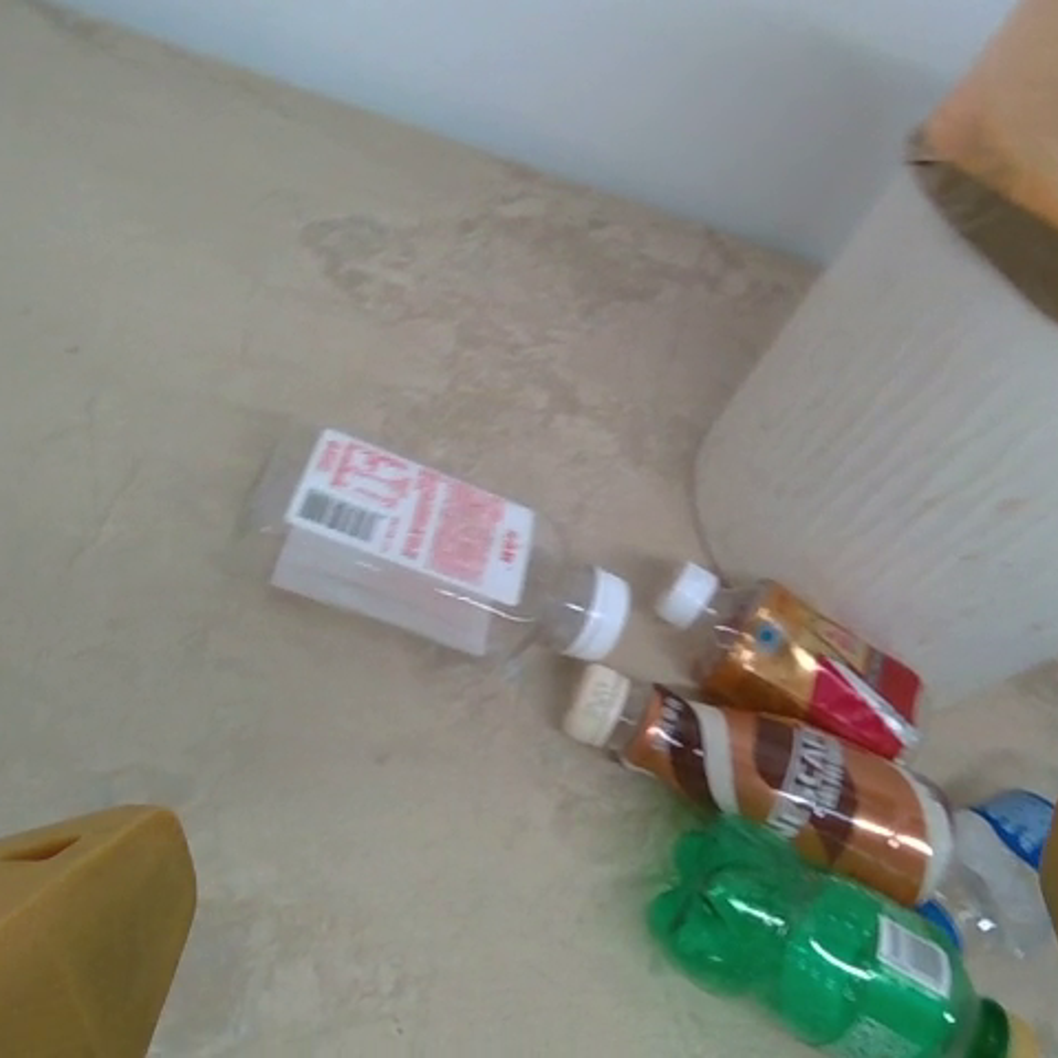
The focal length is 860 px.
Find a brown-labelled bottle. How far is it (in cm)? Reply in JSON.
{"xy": [867, 821], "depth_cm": 34.1}
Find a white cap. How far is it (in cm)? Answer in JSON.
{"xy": [691, 594], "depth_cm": 39.5}
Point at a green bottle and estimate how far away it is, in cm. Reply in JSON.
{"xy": [862, 979], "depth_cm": 29.8}
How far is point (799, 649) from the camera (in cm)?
38.4
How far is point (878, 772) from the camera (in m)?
0.354
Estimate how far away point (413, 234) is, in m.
0.512
